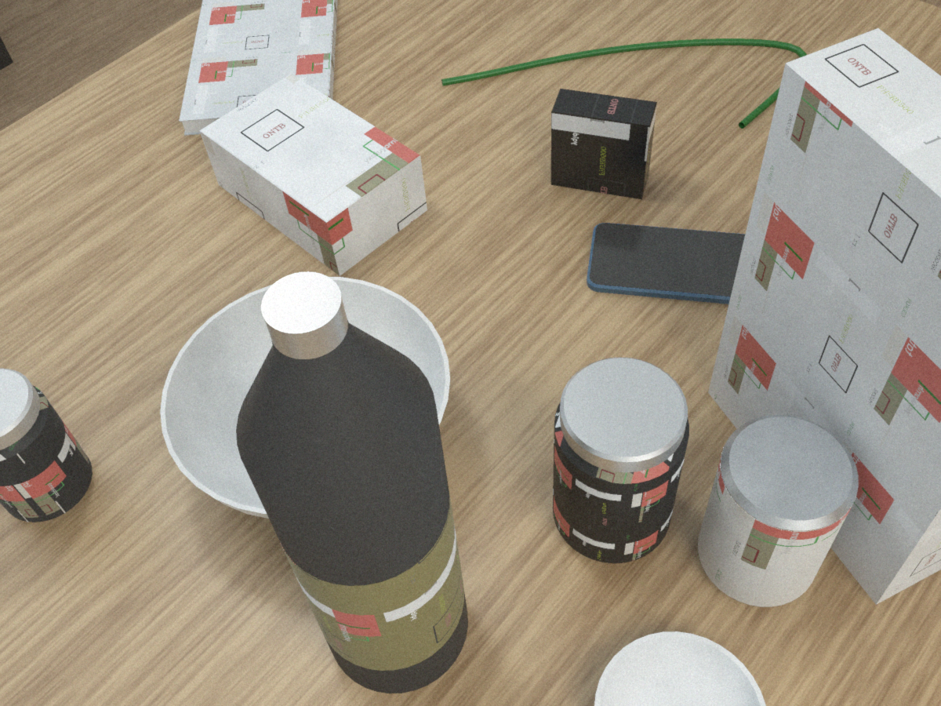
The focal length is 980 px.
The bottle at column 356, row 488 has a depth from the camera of 0.40 m.
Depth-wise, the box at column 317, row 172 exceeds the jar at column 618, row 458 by 0.25 m.
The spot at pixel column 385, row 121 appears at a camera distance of 0.91 m.
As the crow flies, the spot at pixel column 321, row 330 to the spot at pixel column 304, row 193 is 0.43 m.
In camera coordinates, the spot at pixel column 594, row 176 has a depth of 0.82 m.
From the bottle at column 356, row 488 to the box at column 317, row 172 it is 0.43 m.
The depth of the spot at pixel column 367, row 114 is 0.92 m.
